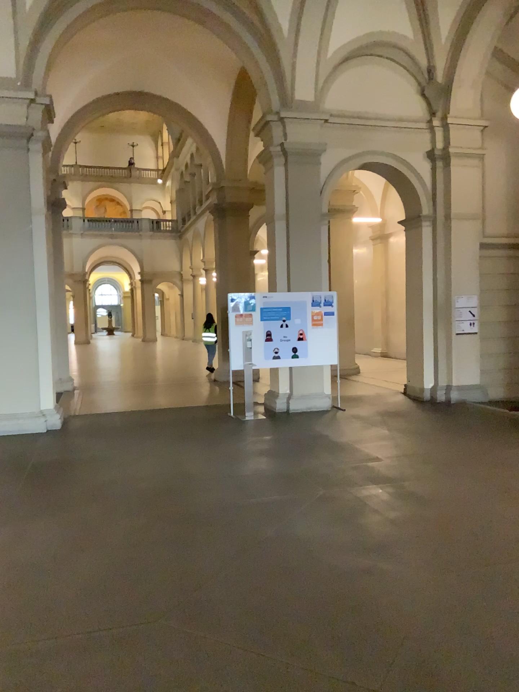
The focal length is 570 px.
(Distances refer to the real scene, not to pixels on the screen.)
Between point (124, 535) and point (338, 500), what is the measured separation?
174 cm

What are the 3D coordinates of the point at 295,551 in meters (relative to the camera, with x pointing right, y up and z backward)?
(0.24, -1.40, -3.77)

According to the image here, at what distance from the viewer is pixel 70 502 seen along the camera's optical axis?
4.80 metres

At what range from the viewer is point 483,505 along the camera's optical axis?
177 inches

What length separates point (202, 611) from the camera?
3027 mm

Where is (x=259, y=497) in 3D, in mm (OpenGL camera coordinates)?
(10, -1350, -4879)

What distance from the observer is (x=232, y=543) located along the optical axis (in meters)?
3.93

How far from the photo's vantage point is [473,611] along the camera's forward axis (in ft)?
9.74

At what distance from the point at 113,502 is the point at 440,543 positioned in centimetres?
261

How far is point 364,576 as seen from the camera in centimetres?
339

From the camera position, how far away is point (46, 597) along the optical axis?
3219 millimetres

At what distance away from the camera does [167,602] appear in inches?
123

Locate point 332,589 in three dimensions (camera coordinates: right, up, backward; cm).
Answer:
(42, -141, -324)

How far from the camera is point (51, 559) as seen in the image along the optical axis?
3.71m
